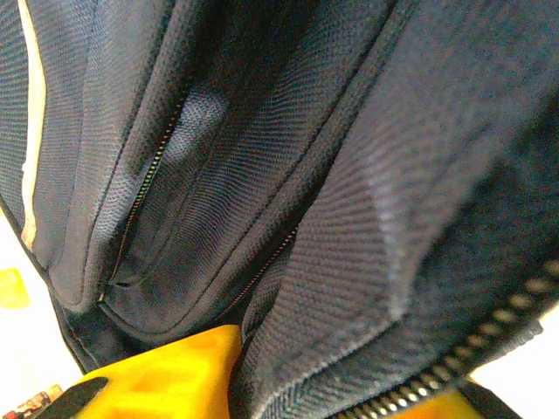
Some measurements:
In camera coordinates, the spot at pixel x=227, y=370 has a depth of 7.5 cm.
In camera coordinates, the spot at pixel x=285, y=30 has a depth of 7.1 cm.
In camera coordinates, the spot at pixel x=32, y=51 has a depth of 10.6 cm.
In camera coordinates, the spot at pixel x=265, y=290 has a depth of 8.7 cm.
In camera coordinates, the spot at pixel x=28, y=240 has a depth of 15.7 cm.
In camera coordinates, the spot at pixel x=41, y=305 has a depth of 42.4 cm.
